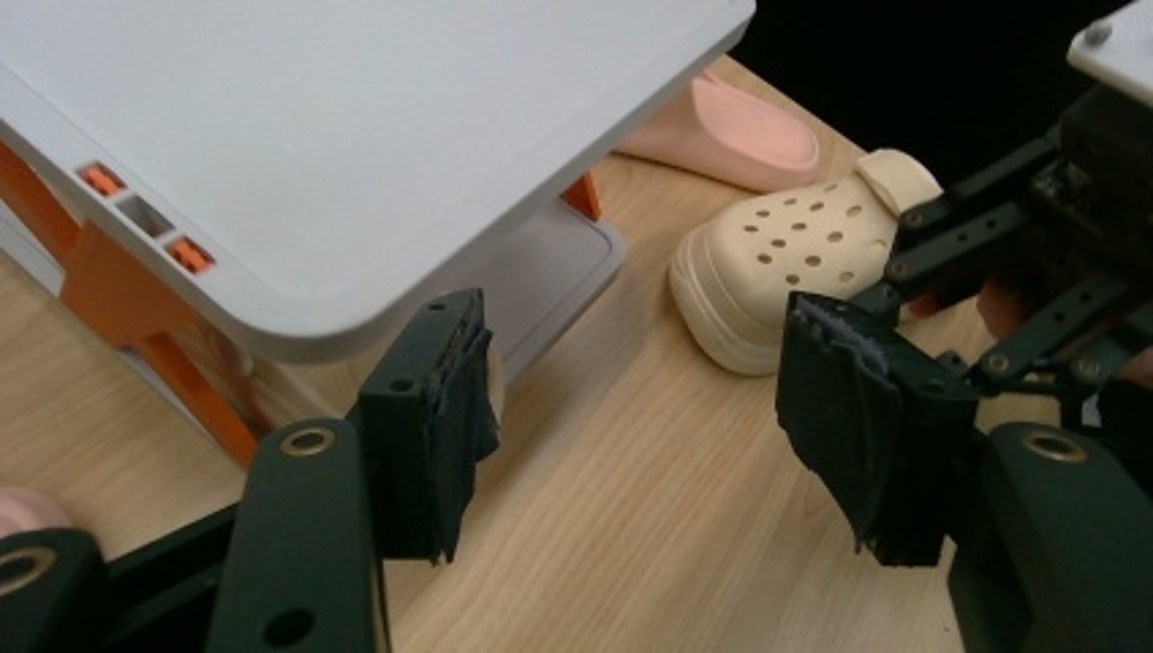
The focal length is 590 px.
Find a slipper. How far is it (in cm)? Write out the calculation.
Pixel: (803, 238)
Edge pixels: (694, 334), (897, 153)
Span in pixels = sqrt((897 - 694)^2 + (334 - 153)^2) = 272 px
Physical span ≈ 16.2 cm
Distance from the camera = focal length * physical span / span in pixels = 590 * 16.2 / 272 = 35.1 cm
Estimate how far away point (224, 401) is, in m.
0.217
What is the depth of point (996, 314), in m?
0.243
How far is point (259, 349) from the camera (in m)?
0.119
